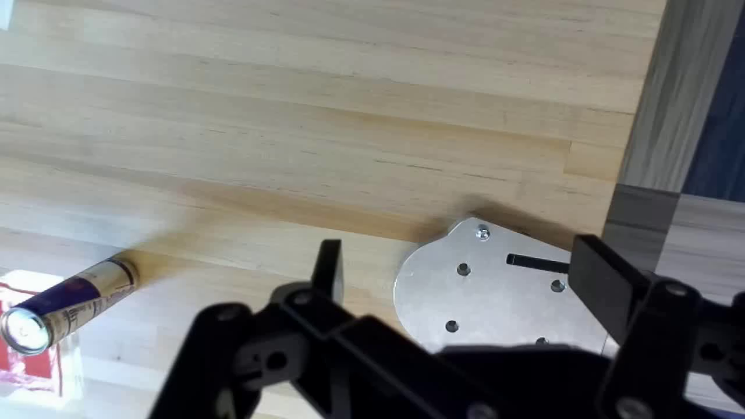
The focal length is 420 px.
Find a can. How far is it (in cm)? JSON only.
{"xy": [42, 319], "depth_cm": 40.7}
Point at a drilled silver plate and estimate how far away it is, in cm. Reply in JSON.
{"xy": [508, 312], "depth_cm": 46.7}
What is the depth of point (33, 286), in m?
0.56
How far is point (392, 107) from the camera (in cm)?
44.7
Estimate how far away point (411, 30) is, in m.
0.43
